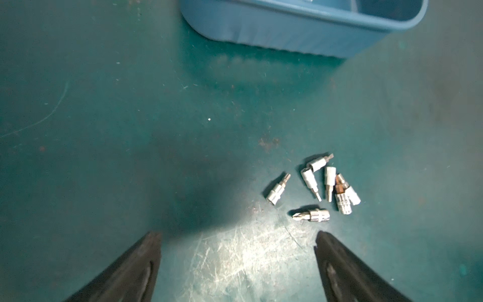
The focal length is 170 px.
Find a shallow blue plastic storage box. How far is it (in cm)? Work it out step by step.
Location: (327, 27)
Opposite edges: (194, 28), (407, 28)
Size in the image = 407 - 194 = 213 px
Actual size ≈ 18.7 cm
Depth = focal length × actual size / size in the image = 170 × 18.7 / 213 = 14.9 cm
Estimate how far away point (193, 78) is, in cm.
16.2
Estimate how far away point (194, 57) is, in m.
0.165
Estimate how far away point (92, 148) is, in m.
0.137
